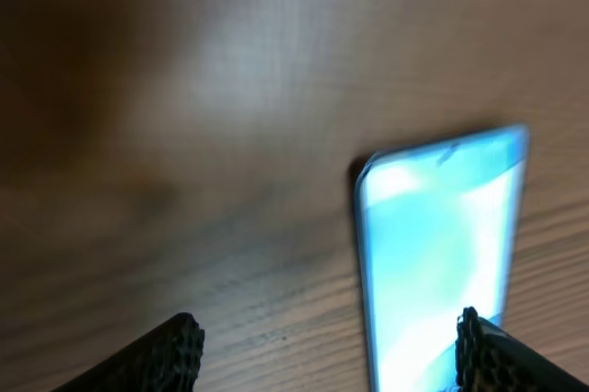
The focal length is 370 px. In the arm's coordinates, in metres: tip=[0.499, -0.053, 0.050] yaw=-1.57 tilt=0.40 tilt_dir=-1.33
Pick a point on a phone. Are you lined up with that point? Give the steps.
Phone: at (437, 190)
Where the gripper would land: (280, 248)
Error right in the picture ~ 0.062 m
Error up in the picture ~ 0.018 m
Picture right, in the arm's axes = (cos(yaw), sin(yaw)) = (cos(-1.57), sin(-1.57)) = (0.001, -1.000)
Picture up, in the arm's axes = (-sin(yaw), cos(yaw)) = (1.000, 0.001)
Move = error right * picture right + error up * picture up = 0.062 * (0.001, -1.000) + 0.018 * (1.000, 0.001) = (0.018, -0.062) m
Goal = tip + move = (0.499, -0.053) + (0.018, -0.062) = (0.517, -0.115) m
Distance to move = sqrt(0.018**2 + (-0.062)**2) = 0.065 m
Lined up (within 0.02 m)? 0.065 >= 0.02, so no
